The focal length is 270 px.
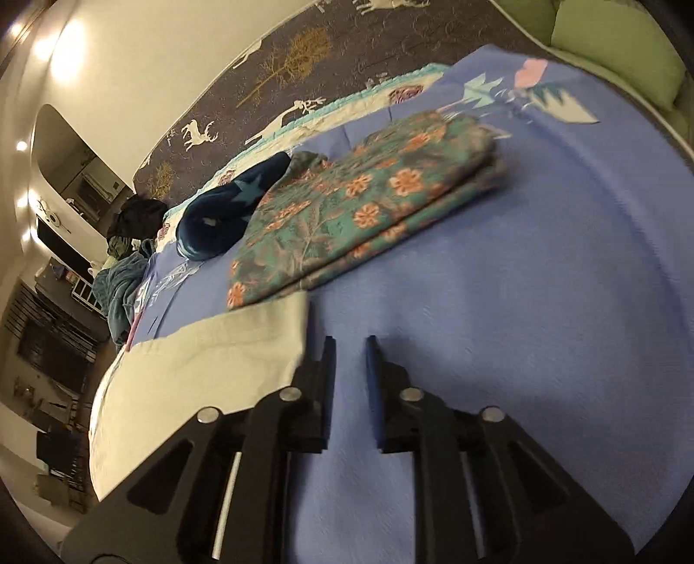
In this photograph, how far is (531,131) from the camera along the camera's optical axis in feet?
0.57

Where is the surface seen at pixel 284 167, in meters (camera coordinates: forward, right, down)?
(0.371, -0.094, -0.160)

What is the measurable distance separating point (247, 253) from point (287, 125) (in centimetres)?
63.4

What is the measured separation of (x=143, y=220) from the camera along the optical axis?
102.7 centimetres

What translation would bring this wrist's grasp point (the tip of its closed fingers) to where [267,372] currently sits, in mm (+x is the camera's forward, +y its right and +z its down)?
(18, -49, 22)

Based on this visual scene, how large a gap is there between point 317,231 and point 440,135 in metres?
0.11

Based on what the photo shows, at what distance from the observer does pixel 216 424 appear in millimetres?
61

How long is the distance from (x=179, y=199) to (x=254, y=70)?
0.67 metres

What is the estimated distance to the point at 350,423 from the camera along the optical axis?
0.364 feet

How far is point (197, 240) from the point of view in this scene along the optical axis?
32.3cm

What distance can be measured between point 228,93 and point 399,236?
1.14 meters

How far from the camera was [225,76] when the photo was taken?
82.8 cm

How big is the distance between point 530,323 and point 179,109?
1553 mm

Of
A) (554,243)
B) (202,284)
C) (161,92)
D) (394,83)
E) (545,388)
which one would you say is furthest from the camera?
(161,92)

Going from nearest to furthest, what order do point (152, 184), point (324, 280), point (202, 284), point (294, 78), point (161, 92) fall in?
point (324, 280) < point (202, 284) < point (294, 78) < point (161, 92) < point (152, 184)

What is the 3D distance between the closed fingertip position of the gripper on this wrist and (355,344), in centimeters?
0.8

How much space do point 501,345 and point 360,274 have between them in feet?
0.30

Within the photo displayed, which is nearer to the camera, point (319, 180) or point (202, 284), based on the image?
point (319, 180)

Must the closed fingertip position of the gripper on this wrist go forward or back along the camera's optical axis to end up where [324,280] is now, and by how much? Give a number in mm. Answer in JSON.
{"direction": "forward", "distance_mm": 43}

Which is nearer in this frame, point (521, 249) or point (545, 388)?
point (545, 388)

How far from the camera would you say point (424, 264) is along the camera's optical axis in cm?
14.4

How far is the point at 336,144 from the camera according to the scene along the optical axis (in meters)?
0.51

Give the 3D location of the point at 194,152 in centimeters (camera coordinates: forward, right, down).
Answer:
(98.6, -69.9, -56.2)

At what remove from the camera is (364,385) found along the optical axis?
120mm

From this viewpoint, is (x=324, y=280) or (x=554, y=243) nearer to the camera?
(x=554, y=243)

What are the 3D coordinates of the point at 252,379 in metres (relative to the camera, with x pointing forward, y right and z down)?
(0.150, -0.059, 0.065)

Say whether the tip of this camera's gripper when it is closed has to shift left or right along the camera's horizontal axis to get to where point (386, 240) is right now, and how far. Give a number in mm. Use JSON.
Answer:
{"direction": "right", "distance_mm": 22}
